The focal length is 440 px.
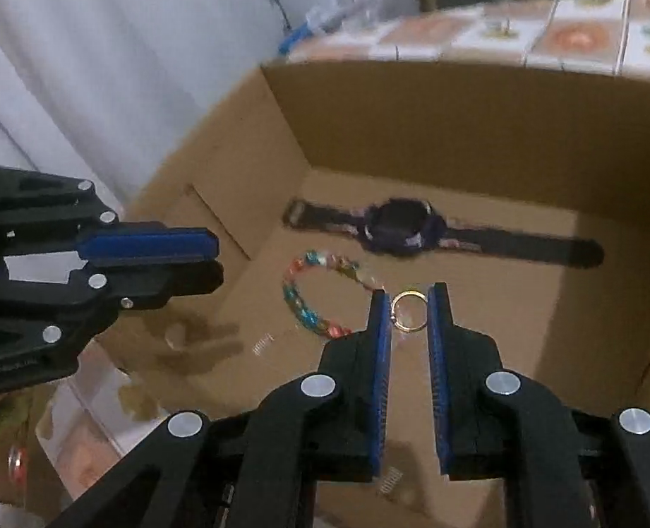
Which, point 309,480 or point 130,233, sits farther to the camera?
point 130,233

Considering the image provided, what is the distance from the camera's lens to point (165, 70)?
1.244 m

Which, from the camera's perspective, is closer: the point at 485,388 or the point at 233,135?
the point at 485,388

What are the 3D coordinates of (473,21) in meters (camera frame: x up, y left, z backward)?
(0.287, -0.170, -0.434)

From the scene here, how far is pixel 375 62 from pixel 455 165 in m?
0.089

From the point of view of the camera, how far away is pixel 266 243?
348 millimetres

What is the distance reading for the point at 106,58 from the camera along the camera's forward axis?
1072 mm

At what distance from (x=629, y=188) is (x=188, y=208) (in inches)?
11.17

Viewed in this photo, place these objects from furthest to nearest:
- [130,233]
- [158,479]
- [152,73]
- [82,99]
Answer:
1. [152,73]
2. [82,99]
3. [130,233]
4. [158,479]

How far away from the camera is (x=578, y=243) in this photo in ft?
0.770

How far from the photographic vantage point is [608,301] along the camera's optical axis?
21.0 cm

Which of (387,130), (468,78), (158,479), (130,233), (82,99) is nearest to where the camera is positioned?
(158,479)

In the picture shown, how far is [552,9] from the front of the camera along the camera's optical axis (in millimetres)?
391

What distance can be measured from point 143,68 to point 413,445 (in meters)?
1.336

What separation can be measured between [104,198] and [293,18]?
1.045 m

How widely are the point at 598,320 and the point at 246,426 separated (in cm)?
20.8

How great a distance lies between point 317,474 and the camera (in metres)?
0.076

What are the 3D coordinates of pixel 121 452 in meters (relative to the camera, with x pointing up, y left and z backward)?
(-0.151, 0.164, -0.293)

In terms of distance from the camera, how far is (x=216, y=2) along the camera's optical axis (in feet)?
4.242

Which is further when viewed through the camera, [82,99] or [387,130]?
[82,99]

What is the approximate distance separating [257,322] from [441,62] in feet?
0.692

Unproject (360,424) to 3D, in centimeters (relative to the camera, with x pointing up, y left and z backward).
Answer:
(-3.1, -0.6, -8.0)

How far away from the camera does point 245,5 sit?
1393mm
